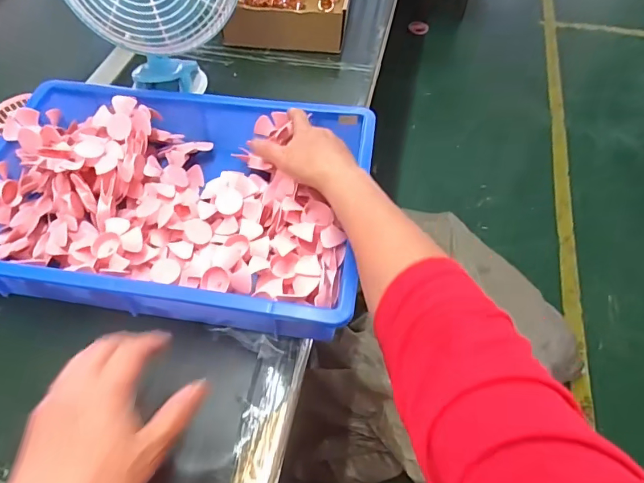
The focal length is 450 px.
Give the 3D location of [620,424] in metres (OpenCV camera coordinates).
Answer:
(0.704, 0.434, 1.139)

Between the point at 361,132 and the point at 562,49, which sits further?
the point at 562,49

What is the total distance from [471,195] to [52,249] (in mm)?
1224

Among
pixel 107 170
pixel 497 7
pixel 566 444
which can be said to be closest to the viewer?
pixel 566 444

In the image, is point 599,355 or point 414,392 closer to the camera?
point 414,392

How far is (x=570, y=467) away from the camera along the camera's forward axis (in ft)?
0.670

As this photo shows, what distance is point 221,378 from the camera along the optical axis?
17.20 inches

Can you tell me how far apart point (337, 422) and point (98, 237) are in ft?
2.183

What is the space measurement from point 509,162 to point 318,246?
1.188 metres

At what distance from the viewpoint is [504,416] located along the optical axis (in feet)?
0.761

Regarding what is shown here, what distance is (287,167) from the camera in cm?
45.2

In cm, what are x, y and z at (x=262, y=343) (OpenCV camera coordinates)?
(-6.2, 10.4, 45.6)

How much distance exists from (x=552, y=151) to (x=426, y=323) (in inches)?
55.86

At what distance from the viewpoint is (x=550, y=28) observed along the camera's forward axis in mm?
1779

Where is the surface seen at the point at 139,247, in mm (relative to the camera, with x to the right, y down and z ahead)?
(-190, 6, 458)

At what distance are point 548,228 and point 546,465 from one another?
126.9 cm

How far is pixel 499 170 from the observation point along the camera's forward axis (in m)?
1.454

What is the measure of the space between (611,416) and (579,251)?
1.440 feet

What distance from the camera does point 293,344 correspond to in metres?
0.459

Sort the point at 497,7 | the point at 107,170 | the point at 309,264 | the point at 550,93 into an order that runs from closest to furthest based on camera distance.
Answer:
1. the point at 309,264
2. the point at 107,170
3. the point at 550,93
4. the point at 497,7

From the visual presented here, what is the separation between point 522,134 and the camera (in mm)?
1519

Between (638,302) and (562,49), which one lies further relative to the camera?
(562,49)

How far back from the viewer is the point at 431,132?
1.527 meters
